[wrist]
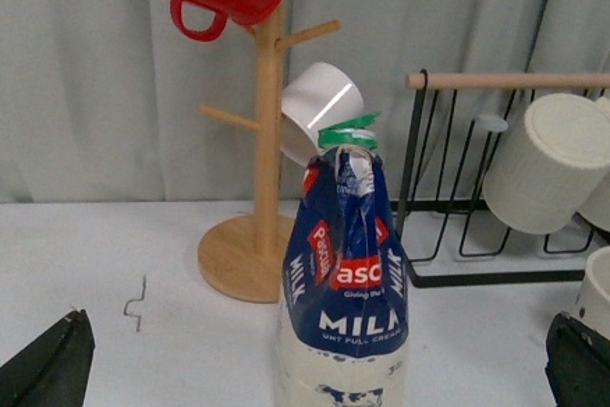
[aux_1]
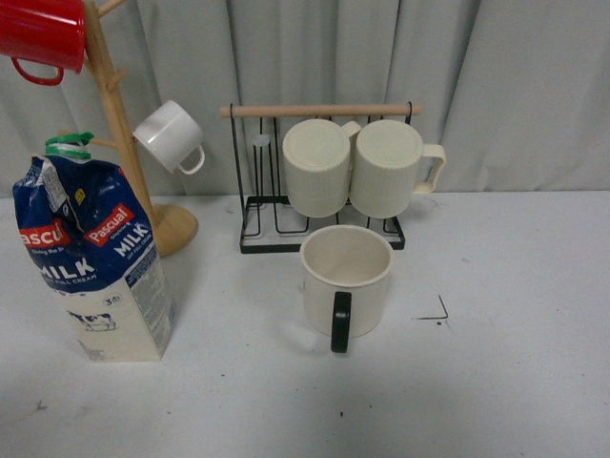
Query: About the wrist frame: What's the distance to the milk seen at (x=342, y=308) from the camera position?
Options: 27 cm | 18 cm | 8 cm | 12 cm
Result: 27 cm
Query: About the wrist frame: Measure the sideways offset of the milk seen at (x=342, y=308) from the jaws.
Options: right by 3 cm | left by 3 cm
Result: right by 3 cm
